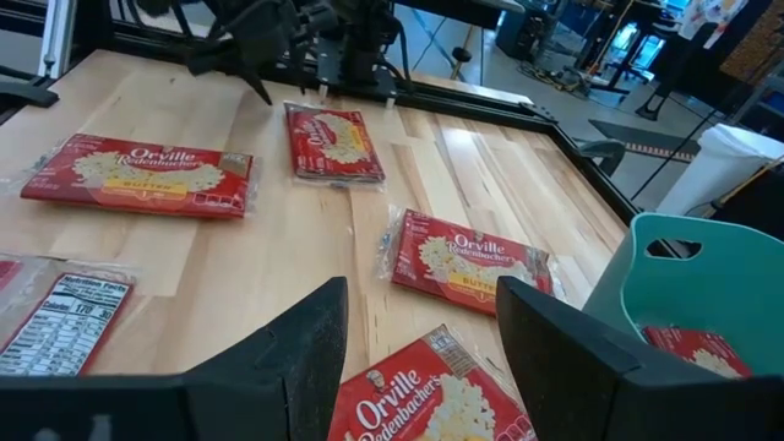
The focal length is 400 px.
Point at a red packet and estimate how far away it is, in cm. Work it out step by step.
Pixel: (701, 347)
Edge pixels: (653, 327), (745, 365)
Size in pixels = √((745 - 653)² + (365 - 327)²) = 100 px
Actual size ≈ 8.4 cm
Depth = focal length · actual size / size in pixels = 400 · 8.4 / 100 = 33.6 cm
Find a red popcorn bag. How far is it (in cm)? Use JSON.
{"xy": [104, 172], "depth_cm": 33.5}
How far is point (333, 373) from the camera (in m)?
0.087
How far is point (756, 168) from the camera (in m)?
2.010
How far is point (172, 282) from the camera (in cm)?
29.3
